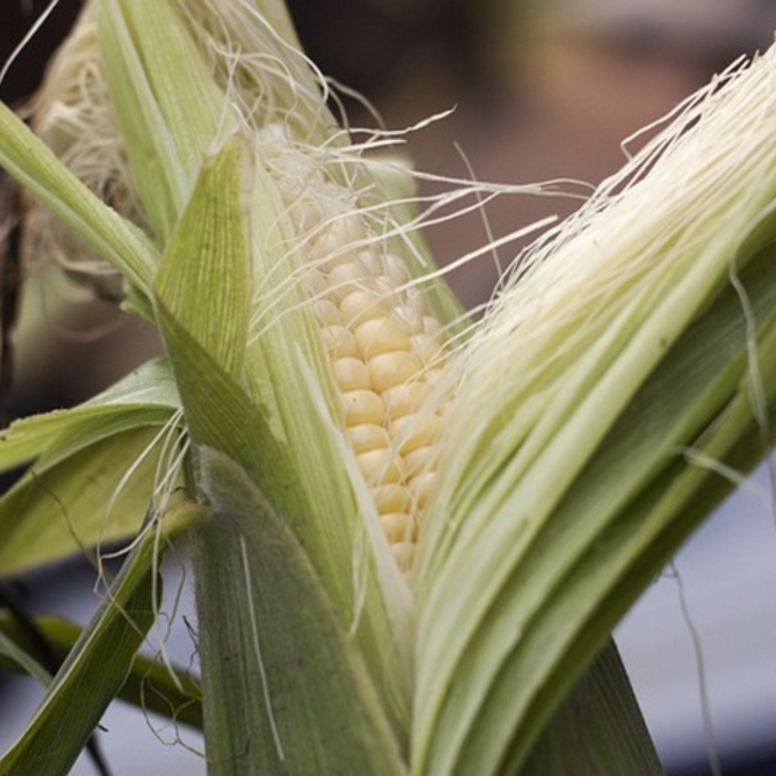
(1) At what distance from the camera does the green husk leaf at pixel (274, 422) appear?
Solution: Roughly 12.2in from the viewpoint.
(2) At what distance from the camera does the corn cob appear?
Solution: Roughly 13.0in from the viewpoint.
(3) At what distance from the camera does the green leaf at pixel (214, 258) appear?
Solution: Roughly 11.6in from the viewpoint.
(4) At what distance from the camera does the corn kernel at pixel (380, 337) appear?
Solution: Roughly 13.0in from the viewpoint.
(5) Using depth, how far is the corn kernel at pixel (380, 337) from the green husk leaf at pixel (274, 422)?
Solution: Around 1.2in.
